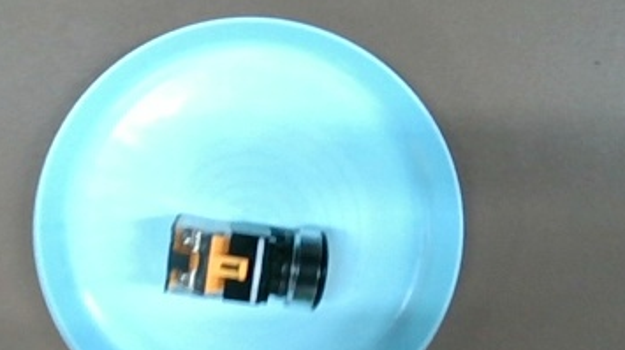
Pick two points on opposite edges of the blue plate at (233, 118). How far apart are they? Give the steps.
Actual span ≈ 18.6 cm
Edges: (34, 228), (462, 228)
Apparent span = 462 − 34 = 428 px
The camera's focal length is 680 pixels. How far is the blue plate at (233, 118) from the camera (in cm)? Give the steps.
Distance from the camera = focal length × actual span / apparent span = 680 × 18.6 / 428 = 29.6 cm
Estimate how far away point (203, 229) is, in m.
0.281
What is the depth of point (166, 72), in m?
0.288
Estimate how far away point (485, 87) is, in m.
0.302
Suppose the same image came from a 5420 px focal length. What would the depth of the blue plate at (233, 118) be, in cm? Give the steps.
Distance from the camera = focal length × actual span / apparent span = 5420 × 18.6 / 428 = 235.5 cm
